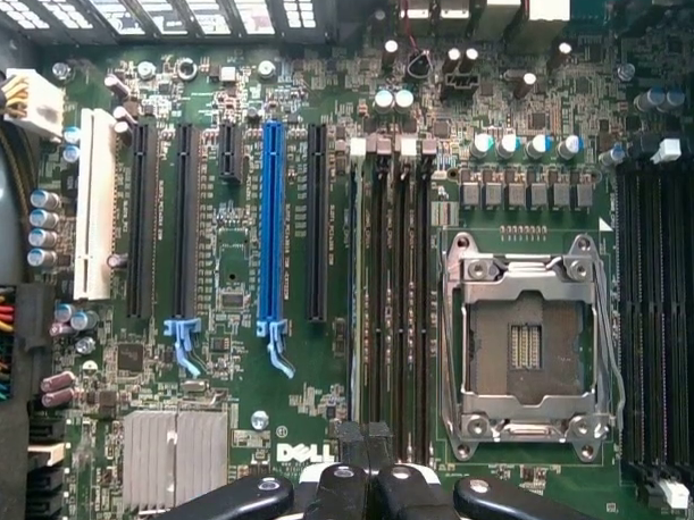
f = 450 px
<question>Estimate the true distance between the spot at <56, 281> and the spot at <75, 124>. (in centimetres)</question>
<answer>7.7 cm</answer>
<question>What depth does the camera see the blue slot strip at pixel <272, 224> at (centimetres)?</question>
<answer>20.4 cm</answer>
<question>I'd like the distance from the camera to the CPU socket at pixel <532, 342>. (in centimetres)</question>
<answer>20.6 cm</answer>
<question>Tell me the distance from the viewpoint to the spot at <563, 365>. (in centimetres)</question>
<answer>20.4 cm</answer>
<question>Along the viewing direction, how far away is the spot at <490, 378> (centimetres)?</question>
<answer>20.4 cm</answer>
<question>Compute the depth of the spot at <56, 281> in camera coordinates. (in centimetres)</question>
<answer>21.0 cm</answer>
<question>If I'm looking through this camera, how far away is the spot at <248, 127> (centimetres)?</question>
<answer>21.5 cm</answer>
